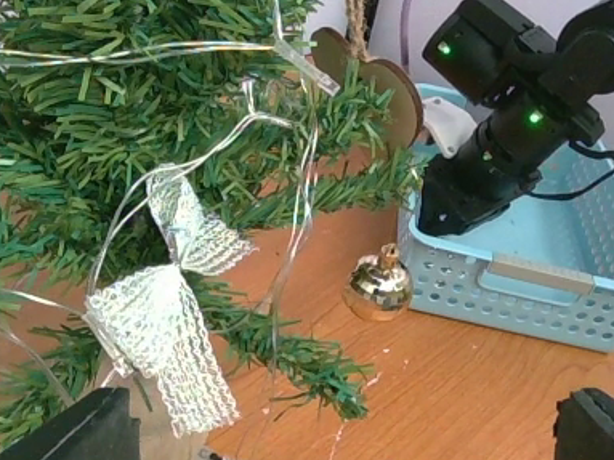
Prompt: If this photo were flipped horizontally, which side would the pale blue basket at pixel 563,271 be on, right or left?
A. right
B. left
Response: B

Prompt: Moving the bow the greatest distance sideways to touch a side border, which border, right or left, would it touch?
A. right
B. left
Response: A

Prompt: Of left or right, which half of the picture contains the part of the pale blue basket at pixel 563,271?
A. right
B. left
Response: A

